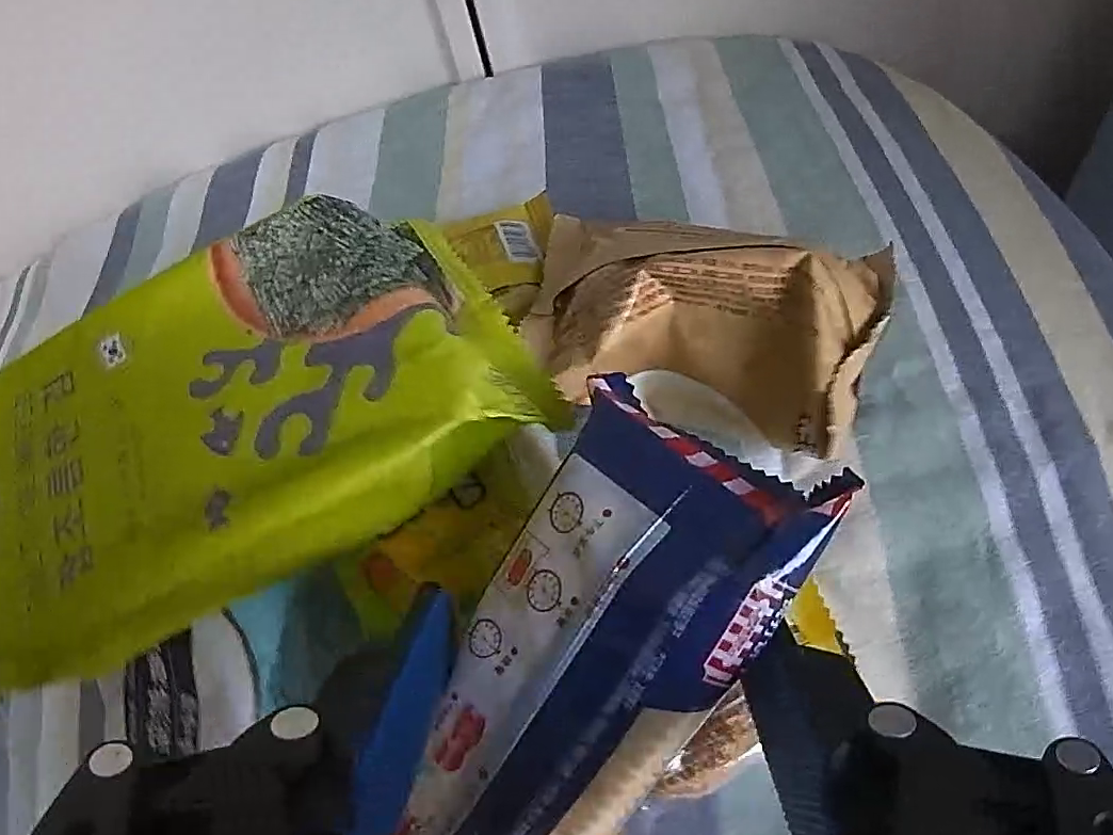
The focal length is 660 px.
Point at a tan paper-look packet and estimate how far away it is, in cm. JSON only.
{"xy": [704, 322], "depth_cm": 15.3}
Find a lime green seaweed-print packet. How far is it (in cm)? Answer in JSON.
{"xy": [213, 461], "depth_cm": 10.7}
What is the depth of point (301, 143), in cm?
26.8
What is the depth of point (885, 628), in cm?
13.7
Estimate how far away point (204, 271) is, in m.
0.126
